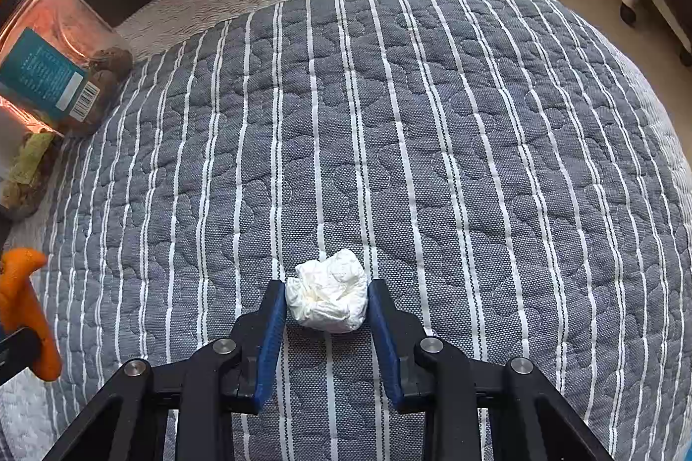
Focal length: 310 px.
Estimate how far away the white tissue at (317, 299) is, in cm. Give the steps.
Physical size ≈ 3.2 cm
Edges: (289, 309), (366, 283)
Size in the image = √((366 − 289)² + (309 − 283)²) = 81 px
Depth = focal length × physical size / size in the image = 310 × 3.2 / 81 = 12.2 cm
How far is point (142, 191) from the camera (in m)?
0.168
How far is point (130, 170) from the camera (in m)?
0.175
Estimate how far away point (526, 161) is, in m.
0.128
